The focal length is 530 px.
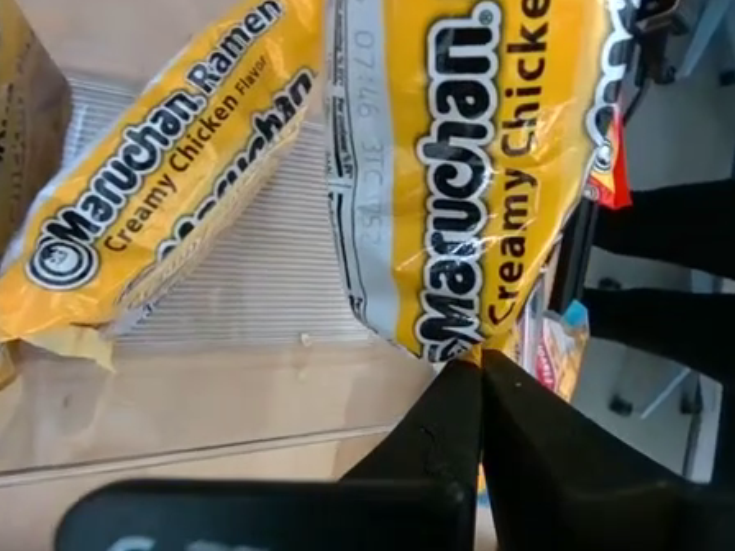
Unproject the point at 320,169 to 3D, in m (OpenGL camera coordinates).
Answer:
(-0.025, 0.058, -0.294)

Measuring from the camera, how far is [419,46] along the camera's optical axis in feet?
0.257

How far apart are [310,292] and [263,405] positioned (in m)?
0.064

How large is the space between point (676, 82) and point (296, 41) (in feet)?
6.671

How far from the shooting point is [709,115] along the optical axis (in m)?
1.859

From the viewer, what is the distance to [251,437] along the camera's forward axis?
0.281m

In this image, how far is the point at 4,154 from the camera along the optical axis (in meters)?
0.174

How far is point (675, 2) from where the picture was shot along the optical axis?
1.165ft

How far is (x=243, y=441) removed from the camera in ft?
0.915

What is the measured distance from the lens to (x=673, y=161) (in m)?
1.761

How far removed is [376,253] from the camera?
0.096 metres

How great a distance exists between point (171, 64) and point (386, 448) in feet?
0.470

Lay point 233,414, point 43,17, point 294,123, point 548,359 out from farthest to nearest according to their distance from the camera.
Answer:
point 548,359, point 233,414, point 43,17, point 294,123

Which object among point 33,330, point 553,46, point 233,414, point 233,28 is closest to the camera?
point 553,46

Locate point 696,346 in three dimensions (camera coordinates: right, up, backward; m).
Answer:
(0.615, -0.134, -0.930)

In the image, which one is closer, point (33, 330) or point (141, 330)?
point (33, 330)

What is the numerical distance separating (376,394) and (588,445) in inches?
10.04

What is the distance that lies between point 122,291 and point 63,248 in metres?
0.018

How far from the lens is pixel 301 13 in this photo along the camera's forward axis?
171 millimetres

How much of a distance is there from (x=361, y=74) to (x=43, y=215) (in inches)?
4.25

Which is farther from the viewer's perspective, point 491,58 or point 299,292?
point 299,292

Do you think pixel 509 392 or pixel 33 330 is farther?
pixel 33 330

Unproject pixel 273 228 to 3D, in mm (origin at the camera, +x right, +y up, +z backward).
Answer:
(-48, 24, -283)
